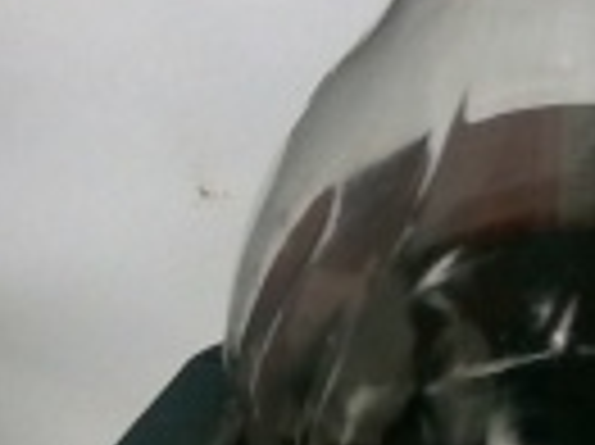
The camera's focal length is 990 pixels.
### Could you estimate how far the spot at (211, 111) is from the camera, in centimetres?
35.6 cm

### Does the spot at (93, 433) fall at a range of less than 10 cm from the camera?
no

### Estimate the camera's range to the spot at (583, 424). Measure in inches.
2.5 in

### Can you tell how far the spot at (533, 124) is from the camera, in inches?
2.6 in

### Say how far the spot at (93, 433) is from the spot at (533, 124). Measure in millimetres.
216 mm

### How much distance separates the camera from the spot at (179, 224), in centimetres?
31.6 cm

